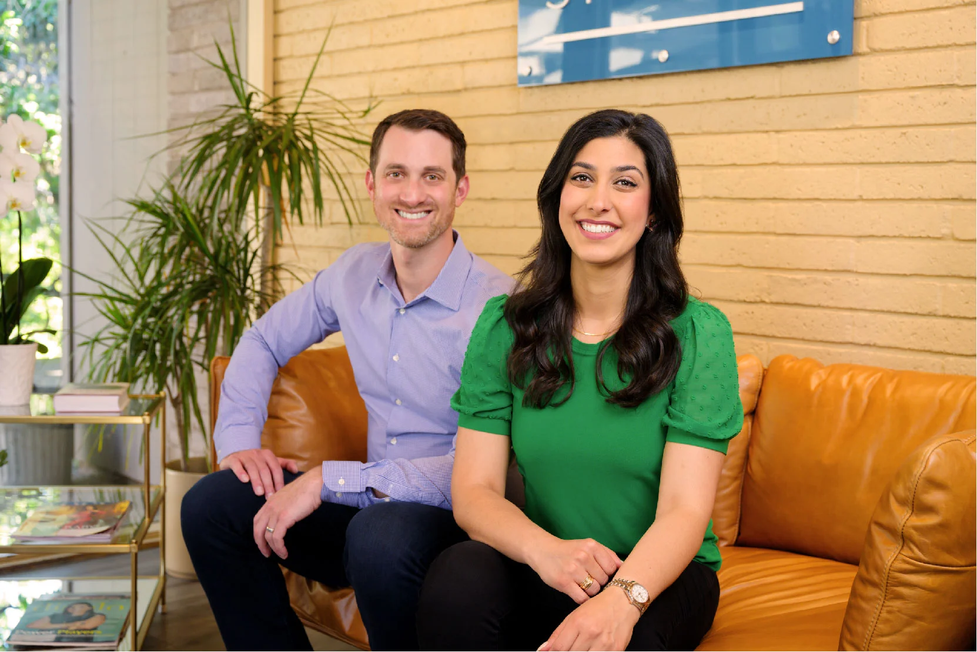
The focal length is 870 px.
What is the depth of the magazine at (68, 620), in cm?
226.8
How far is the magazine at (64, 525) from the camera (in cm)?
228.3
